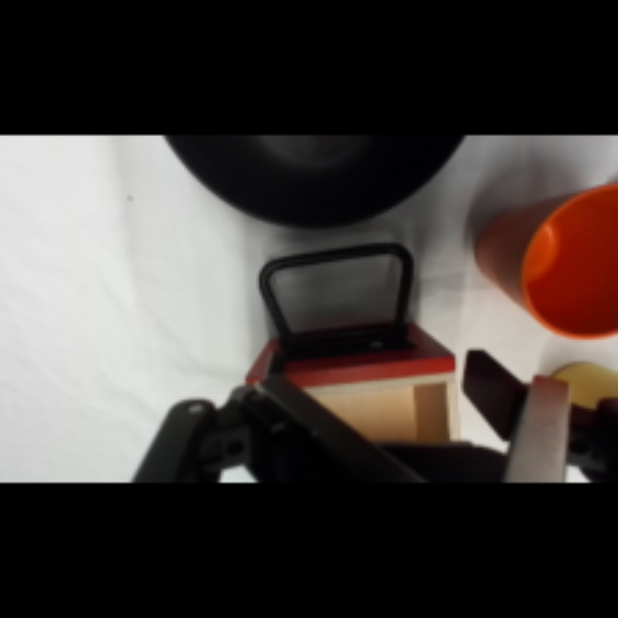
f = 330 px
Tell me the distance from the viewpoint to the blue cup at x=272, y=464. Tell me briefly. This image doesn't seem to have a blue cup in it.
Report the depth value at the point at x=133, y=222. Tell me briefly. The point at x=133, y=222 sits about 250 mm away.
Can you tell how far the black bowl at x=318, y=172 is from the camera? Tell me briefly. It's about 233 mm away.
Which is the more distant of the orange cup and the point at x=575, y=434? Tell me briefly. The orange cup is more distant.
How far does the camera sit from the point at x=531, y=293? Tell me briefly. Its depth is about 237 mm.
